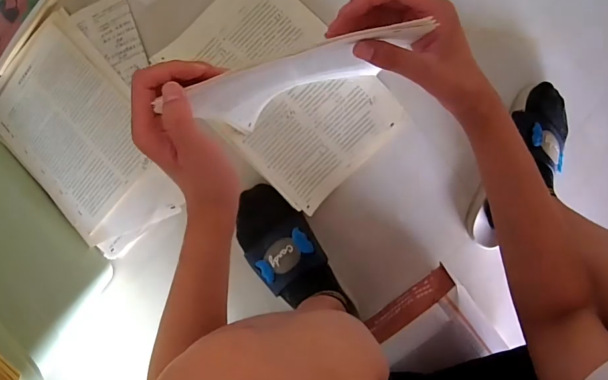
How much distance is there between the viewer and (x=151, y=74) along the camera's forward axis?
27.7 centimetres

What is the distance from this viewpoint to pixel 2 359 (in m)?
0.282

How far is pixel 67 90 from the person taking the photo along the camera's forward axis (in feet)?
1.813

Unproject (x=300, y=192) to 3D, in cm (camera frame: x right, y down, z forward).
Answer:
(-0.5, 0.3, 58.9)

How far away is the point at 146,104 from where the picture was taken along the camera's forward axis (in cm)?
28.1

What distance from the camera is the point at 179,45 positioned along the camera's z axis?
552 millimetres

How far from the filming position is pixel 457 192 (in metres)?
0.624

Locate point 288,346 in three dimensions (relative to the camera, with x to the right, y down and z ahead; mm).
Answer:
(-7, 81, 201)

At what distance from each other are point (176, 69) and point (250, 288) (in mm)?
461

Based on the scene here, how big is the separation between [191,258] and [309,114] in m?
0.306

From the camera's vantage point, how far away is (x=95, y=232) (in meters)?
0.602

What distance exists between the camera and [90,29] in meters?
0.540

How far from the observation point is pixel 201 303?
0.358 meters

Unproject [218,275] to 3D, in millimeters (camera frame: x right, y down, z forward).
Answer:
(-79, 79, 367)
